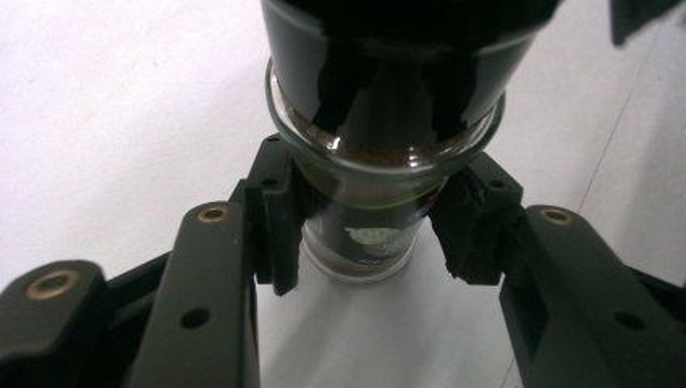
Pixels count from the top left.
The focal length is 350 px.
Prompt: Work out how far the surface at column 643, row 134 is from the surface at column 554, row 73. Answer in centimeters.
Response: About 5 centimetres

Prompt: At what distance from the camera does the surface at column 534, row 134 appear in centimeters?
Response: About 15 centimetres

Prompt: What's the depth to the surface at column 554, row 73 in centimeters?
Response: About 17 centimetres

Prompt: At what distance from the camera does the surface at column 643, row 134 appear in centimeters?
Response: About 15 centimetres

